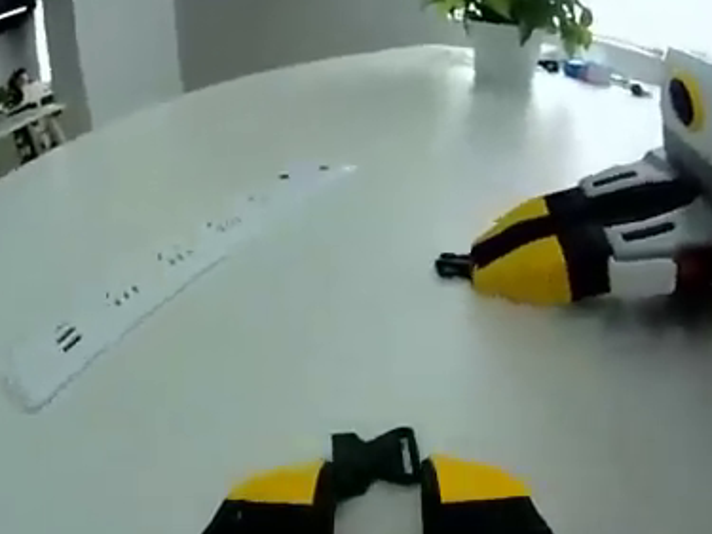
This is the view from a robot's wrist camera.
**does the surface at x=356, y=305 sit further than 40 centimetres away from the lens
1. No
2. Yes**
1.

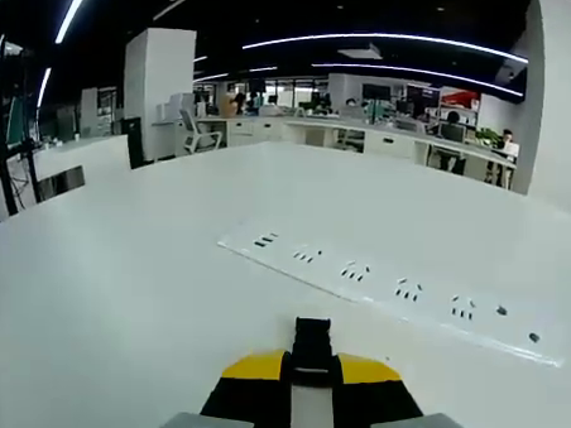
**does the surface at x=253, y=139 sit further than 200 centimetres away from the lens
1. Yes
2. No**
1.

